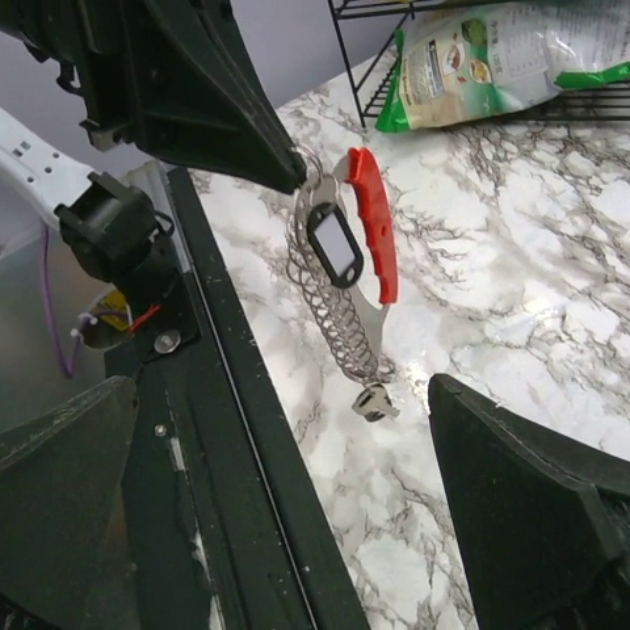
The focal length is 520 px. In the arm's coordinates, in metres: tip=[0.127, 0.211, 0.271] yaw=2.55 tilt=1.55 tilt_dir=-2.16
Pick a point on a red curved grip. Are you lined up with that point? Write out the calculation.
Red curved grip: pixel (365, 176)
Spot straight below the gripper: (416, 579)
Gap right in the image ≈ 0.028 m (measured in the arm's xy plane; from this camera angle, the point appears left of the landing spot)
Gap up in the image ≈ 0.152 m
Image right, in the arm's axes = (cos(yaw), sin(yaw)) = (cos(2.55), sin(2.55)) = (-0.830, 0.558)
Image up, in the arm's axes = (-sin(yaw), cos(yaw)) = (-0.558, -0.830)
Move = gap right × image right + gap up × image up = 0.028 × (-0.830, 0.558) + 0.152 × (-0.558, -0.830) = (-0.108, -0.111) m
Target = tip + move = (0.127, 0.211) + (-0.108, -0.111) = (0.019, 0.100) m
Distance to move = √((-0.108)² + (-0.111)²) = 0.155 m
Lined up (within 0.02 m)? 0.155 ≥ 0.02, so no
